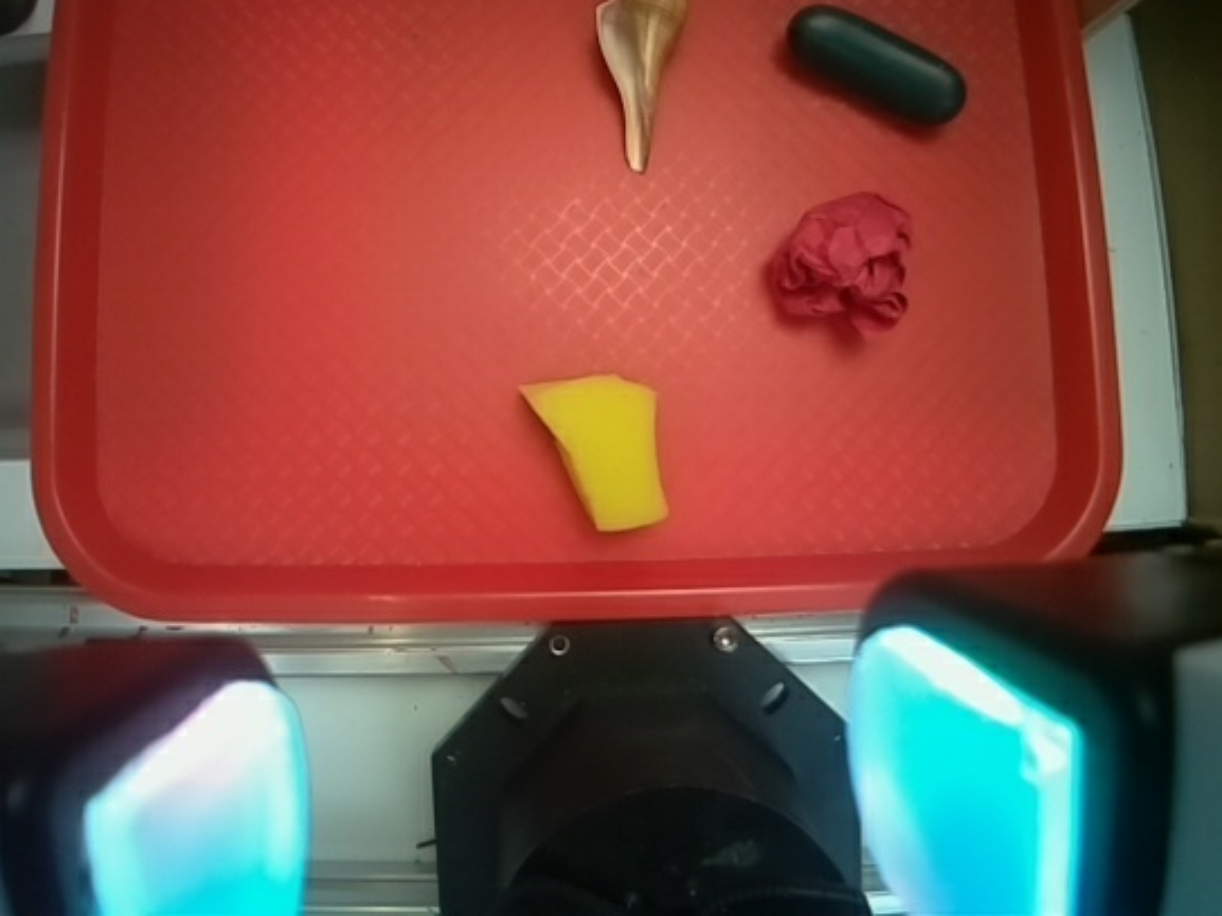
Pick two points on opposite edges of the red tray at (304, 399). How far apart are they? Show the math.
Real span ≈ 41.9 cm
Opposite edges: (41, 230), (1101, 230)
Span in pixels = 1101 − 41 = 1060 px
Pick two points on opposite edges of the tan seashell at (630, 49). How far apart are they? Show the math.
Real span ≈ 2.6 cm
Opposite edges: (598, 41), (666, 58)
Span in pixels = √((666 − 598)² + (58 − 41)²) = 70 px
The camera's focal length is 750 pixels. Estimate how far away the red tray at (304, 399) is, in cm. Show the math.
Depth = focal length × real span / span in pixels = 750 × 41.9 / 1060 = 29.6 cm
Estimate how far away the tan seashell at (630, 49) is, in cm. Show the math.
Depth = focal length × real span / span in pixels = 750 × 2.6 / 70 = 27.9 cm
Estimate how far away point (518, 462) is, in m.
0.289
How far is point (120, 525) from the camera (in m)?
0.284
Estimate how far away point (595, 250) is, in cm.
29.5
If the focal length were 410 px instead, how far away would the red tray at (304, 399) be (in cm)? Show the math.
Depth = focal length × real span / span in pixels = 410 × 41.9 / 1060 = 16.2 cm
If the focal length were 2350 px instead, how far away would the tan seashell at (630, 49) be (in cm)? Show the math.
Depth = focal length × real span / span in pixels = 2350 × 2.6 / 70 = 87.3 cm
